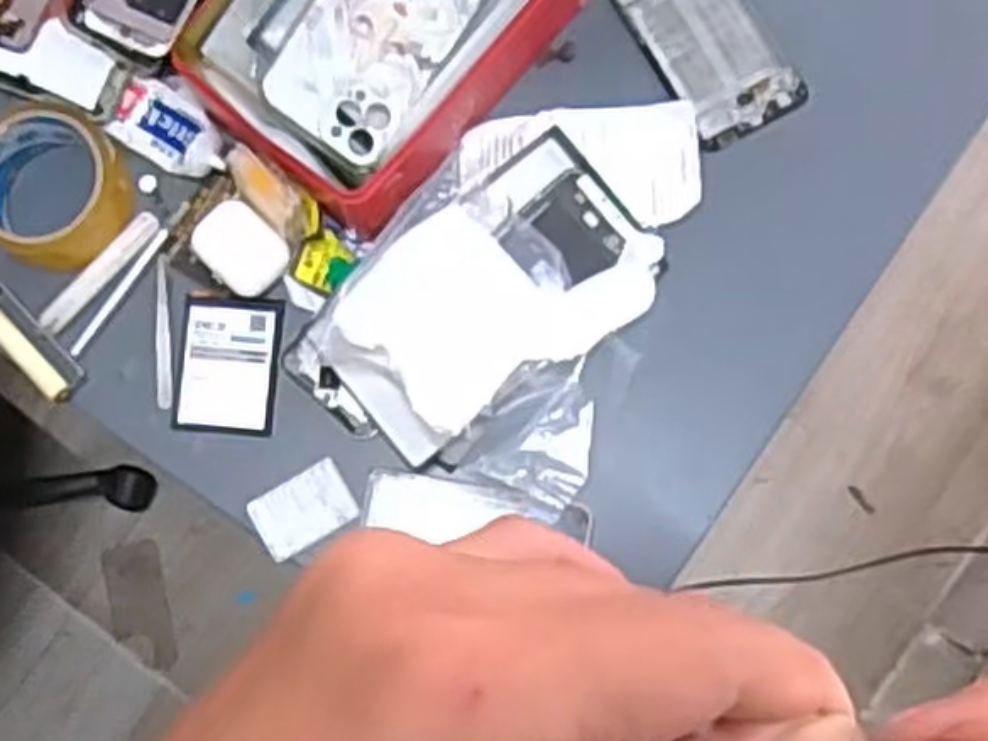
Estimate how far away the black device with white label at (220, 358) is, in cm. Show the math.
Endpoints: (227, 298), (227, 435)
Physical span ~ 8.5 cm
Span in pixels = 435 - 298 = 137 px
Focal length ~ 1170 px
Depth = focal length * physical span / span in pixels = 1170 * 8.5 / 137 = 72.6 cm
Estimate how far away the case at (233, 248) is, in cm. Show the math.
Endpoints: (205, 215), (276, 285)
Physical span ~ 6.2 cm
Span in pixels = sqrt((276 - 205)**2 + (285 - 215)**2) = 100 px
Depth = focal length * physical span / span in pixels = 1170 * 6.2 / 100 = 72.5 cm
